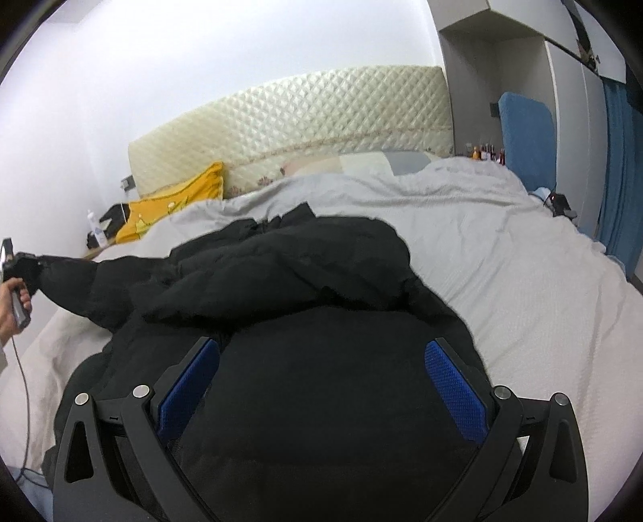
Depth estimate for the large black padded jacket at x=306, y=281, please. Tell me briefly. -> About 27.4cm from the camera.
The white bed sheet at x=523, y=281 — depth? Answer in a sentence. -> That's 29.5cm.
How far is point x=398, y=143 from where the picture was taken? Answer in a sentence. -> Its depth is about 101.4cm.
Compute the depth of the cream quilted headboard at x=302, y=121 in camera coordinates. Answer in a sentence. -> The cream quilted headboard at x=302, y=121 sits about 97.6cm away.
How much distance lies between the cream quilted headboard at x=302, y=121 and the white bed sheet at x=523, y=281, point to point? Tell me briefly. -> About 104.5cm.
